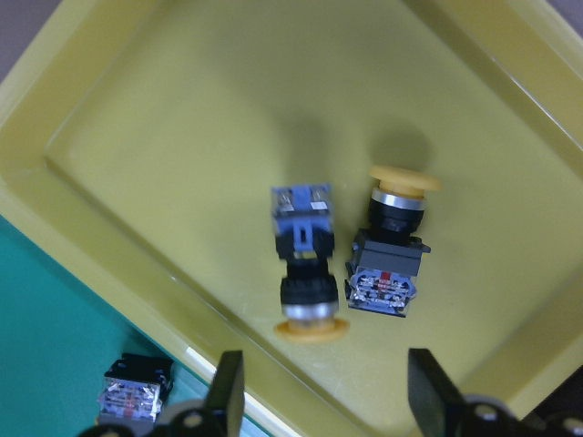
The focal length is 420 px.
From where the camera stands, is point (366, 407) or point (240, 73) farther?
point (366, 407)

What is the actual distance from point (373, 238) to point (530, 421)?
16.0 cm

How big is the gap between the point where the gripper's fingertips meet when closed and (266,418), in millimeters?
100

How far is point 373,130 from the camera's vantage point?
24.2 centimetres

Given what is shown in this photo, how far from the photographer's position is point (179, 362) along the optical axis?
236 millimetres

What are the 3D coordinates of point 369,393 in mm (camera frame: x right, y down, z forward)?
(48, 111, 268)

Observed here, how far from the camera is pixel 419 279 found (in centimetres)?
25.6

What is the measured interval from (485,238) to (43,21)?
11.10 inches

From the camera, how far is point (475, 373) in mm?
263

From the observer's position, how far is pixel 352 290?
0.757 ft

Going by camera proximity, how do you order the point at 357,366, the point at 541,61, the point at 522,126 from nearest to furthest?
1. the point at 541,61
2. the point at 522,126
3. the point at 357,366

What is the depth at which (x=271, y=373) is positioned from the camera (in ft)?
0.834

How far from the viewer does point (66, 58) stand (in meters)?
0.215

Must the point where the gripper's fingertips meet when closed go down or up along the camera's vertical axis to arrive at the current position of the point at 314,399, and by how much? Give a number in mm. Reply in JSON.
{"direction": "down", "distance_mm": 55}

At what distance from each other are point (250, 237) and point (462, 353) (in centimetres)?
15.0

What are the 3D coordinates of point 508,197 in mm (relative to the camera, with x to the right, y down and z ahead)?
(125, -13, 247)

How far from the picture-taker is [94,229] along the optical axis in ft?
0.793

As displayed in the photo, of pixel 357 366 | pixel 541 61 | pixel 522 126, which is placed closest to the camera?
pixel 541 61

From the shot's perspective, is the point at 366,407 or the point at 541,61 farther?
the point at 366,407

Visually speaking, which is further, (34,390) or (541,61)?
(34,390)

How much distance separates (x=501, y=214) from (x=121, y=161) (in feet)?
0.735

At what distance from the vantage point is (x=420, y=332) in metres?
0.261

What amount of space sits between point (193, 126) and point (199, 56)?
1.50 inches

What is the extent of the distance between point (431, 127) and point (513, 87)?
50mm

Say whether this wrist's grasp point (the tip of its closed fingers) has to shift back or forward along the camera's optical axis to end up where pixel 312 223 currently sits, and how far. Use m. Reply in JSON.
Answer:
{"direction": "forward", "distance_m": 0.045}

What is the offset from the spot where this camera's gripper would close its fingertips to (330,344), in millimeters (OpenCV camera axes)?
(11, 21, 103)

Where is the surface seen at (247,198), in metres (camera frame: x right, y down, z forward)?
(-0.027, -0.012, 0.249)
